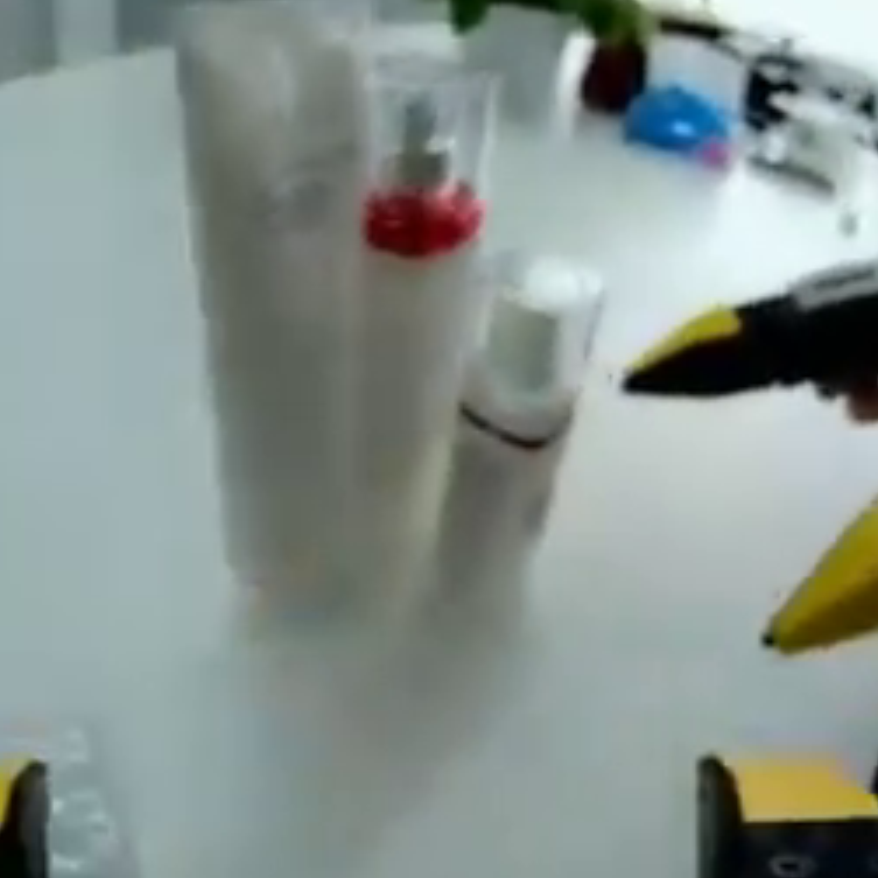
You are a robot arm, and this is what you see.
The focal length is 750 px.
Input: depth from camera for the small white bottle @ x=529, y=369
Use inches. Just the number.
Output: 7.3
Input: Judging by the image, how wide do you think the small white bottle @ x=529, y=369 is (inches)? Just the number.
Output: 1.2
